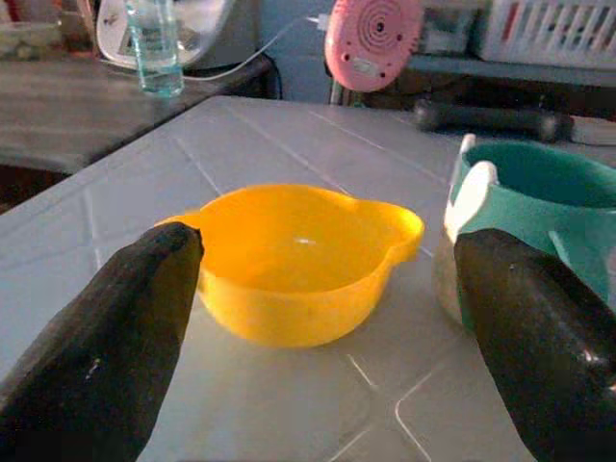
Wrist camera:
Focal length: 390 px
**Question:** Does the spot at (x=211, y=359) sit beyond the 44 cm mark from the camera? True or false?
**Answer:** false

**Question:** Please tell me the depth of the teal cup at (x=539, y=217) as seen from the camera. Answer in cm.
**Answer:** It's 15.5 cm away.

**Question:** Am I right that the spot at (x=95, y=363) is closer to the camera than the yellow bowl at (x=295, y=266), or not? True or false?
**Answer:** true

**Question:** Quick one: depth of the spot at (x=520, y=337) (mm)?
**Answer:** Close to 72 mm.

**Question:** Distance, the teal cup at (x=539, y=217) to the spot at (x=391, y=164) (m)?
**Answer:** Somewhere around 0.264 m.

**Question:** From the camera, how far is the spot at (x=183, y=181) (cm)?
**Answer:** Approximately 35.3 cm.

